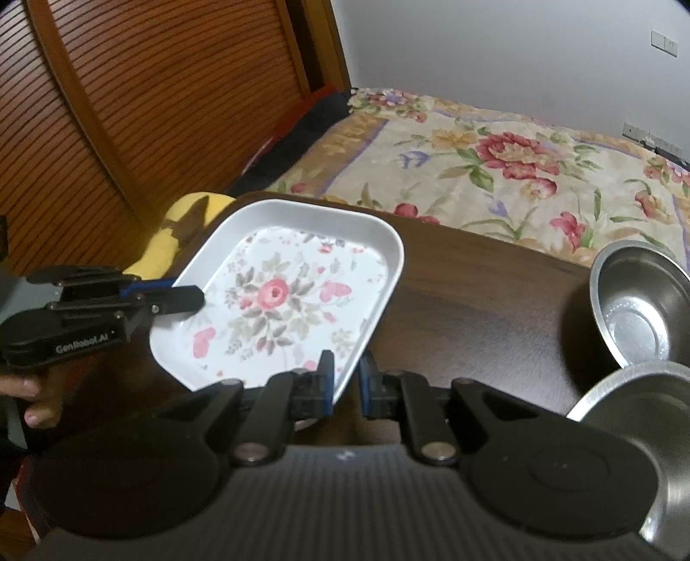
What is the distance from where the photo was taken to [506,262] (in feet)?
0.80

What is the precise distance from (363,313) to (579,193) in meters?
0.78

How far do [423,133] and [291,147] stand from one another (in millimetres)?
409

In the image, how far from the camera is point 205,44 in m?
0.61

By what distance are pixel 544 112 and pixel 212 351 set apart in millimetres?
1945

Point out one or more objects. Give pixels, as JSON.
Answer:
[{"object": "steel bowl", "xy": [638, 302]}]

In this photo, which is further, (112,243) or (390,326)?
(112,243)

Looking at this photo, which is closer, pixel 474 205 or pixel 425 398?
pixel 425 398

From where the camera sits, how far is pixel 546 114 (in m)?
1.34

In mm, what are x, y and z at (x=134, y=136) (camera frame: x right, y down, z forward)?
(-502, -353, 574)

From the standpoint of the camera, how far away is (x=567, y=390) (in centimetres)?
17.1

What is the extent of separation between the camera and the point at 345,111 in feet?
3.32

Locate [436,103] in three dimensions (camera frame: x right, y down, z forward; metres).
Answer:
(0.334, -0.678, 1.018)

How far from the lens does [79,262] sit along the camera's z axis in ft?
1.87

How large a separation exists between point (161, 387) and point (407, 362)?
213 millimetres

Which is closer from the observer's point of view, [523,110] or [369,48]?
[523,110]

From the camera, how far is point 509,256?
24.8 cm

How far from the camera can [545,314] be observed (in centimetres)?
20.9
